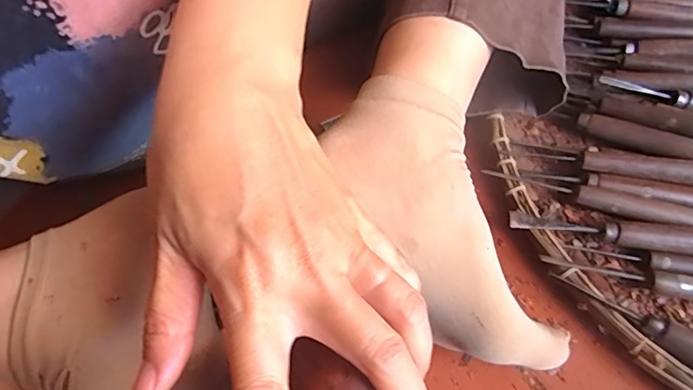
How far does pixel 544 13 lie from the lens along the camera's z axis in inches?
16.40

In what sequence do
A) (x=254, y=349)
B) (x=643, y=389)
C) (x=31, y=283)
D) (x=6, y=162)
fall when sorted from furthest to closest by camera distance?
(x=643, y=389) > (x=6, y=162) > (x=31, y=283) > (x=254, y=349)

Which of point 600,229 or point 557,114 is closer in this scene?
point 600,229

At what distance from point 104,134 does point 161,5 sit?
9.1 centimetres

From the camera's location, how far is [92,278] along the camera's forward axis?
23.1 centimetres

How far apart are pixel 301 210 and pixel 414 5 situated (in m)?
0.229

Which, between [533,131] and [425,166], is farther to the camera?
[533,131]

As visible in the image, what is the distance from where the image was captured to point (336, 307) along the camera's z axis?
0.555ft

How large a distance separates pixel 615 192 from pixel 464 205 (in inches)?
7.09

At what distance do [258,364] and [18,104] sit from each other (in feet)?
0.598

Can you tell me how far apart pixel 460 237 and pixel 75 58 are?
0.217 meters

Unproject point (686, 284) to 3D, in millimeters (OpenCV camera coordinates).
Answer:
(245, 64, 341)

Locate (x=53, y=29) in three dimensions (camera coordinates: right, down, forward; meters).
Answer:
(-0.128, -0.071, 0.220)

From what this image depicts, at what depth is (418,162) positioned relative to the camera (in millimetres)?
277

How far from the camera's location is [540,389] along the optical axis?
32.5cm

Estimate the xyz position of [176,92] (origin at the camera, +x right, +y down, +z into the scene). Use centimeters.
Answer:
(-6.1, -3.7, 18.0)

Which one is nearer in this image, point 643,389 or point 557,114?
point 643,389

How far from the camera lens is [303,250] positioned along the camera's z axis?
17.0 cm

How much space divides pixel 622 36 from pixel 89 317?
0.518 meters

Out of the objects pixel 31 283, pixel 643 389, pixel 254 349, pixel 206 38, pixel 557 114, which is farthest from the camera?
pixel 557 114

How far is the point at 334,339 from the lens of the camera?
17.0 centimetres

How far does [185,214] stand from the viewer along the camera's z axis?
6.65 inches

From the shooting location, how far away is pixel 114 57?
24.1 centimetres
